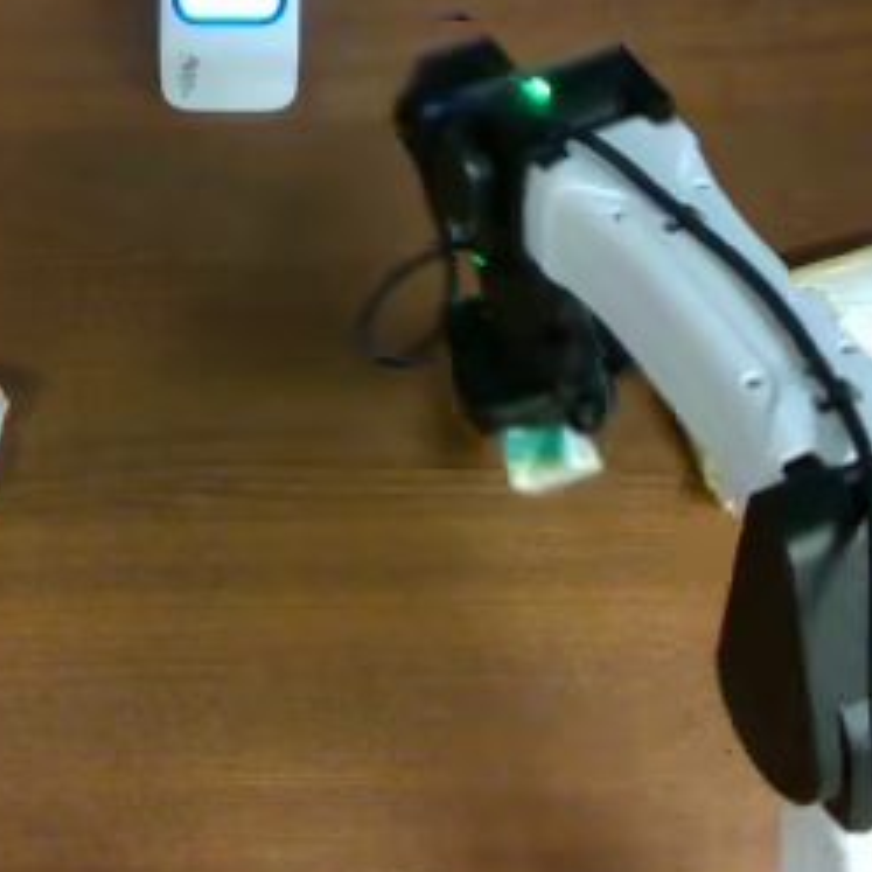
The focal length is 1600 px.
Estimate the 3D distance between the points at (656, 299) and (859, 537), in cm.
12.4
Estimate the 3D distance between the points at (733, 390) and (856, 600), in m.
0.082
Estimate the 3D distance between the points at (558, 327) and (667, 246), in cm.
17.1
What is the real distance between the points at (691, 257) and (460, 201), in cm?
11.8
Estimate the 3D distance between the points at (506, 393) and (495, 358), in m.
0.021
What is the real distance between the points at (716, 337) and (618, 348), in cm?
23.9
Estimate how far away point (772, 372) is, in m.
0.533
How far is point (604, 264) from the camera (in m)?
0.606
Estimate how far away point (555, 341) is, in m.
0.747
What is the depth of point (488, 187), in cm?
65.1
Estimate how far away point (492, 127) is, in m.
0.646
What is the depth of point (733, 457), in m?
0.549
